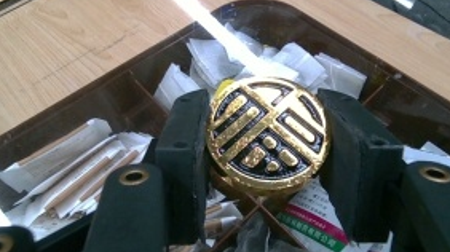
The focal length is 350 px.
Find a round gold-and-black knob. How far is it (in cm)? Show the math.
Location: (267, 134)
Opposite edges: (268, 77), (268, 193)
Size in the image = 193 - 77 = 116 px
Physical size ≈ 3.1 cm
Depth = focal length * physical size / size in the image = 350 * 3.1 / 116 = 9.4 cm
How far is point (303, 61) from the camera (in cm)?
25.0
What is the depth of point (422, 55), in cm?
32.3
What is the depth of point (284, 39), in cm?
27.7
